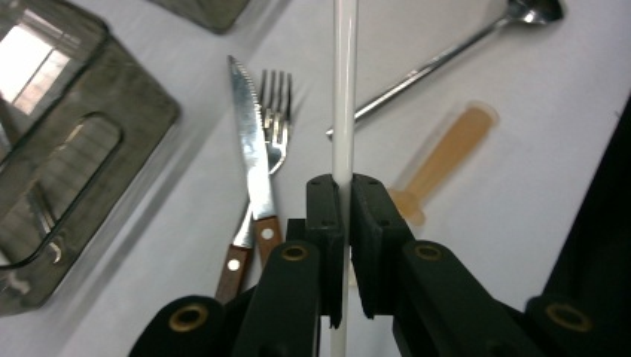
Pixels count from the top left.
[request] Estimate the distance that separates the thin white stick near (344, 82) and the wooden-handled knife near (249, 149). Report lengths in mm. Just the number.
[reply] 121
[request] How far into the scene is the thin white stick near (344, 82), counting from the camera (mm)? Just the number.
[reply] 84
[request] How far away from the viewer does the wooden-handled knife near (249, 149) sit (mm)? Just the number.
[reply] 195
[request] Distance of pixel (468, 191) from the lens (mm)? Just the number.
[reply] 189
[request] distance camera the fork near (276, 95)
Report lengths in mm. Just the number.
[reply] 210
